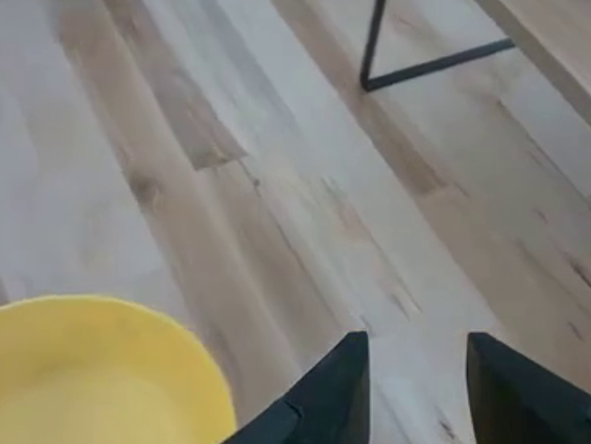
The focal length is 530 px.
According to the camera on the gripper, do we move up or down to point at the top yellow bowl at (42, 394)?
Down from the camera's view.
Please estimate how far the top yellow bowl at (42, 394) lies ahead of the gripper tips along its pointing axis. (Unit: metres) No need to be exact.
It's 0.08 metres.
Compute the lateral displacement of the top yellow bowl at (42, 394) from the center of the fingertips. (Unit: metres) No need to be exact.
About 0.14 metres to the left.
